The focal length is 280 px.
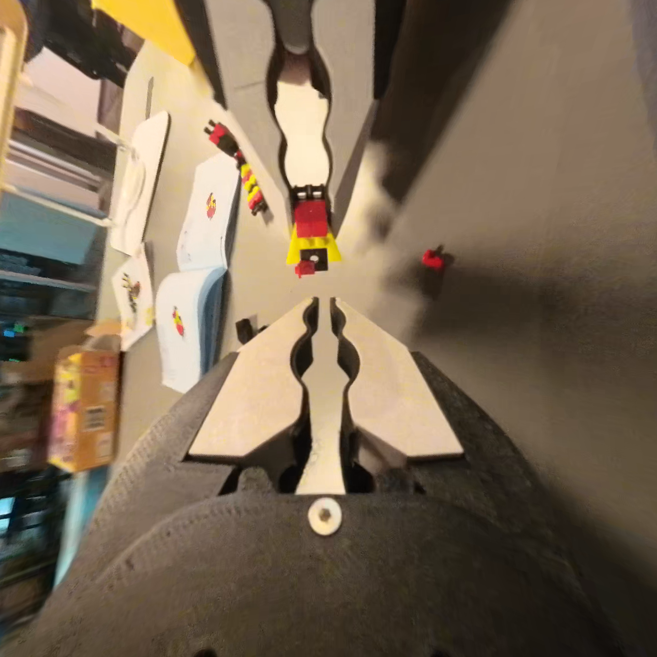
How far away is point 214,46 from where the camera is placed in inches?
4.43

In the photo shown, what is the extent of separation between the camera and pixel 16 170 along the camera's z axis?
2901 mm

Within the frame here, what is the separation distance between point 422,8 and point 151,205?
1.362 feet

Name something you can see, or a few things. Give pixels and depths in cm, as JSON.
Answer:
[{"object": "assembly", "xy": [312, 227], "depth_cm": 14.2}, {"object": "loose red brick", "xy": [432, 257], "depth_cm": 14.6}]

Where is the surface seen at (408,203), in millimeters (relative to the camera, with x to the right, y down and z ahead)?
(47, -74, 163)

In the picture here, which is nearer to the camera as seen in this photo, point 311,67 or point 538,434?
point 538,434

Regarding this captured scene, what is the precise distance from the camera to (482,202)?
139 millimetres

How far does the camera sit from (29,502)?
115.55 inches

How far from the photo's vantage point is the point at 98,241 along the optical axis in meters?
3.47

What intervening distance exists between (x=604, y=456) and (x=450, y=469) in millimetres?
88

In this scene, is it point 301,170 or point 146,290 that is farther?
point 146,290

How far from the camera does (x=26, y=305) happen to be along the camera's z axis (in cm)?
364.4

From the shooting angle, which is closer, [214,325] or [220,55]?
[220,55]

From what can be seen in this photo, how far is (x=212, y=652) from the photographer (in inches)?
1.45

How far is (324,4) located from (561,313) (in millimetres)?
157

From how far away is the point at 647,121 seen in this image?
10.5 cm

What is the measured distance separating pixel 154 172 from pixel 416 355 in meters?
0.50

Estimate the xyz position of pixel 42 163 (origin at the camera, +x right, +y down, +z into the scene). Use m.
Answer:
(-3.495, -2.016, 3.365)
